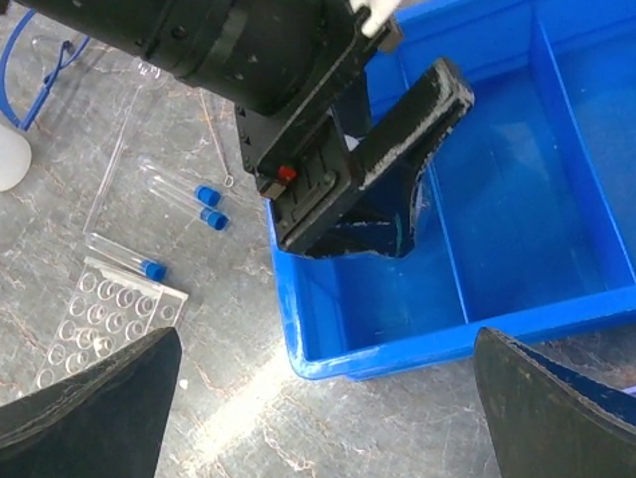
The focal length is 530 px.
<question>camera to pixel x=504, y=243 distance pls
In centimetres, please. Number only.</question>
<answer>32.9</answer>
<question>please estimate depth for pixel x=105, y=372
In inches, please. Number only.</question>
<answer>4.3</answer>
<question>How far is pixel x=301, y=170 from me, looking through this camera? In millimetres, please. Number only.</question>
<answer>234</answer>
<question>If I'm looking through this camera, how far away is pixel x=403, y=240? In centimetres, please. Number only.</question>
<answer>26.9</answer>
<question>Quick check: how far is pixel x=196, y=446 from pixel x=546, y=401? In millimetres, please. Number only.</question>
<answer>313</answer>
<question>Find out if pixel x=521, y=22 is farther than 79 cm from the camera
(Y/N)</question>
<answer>N</answer>
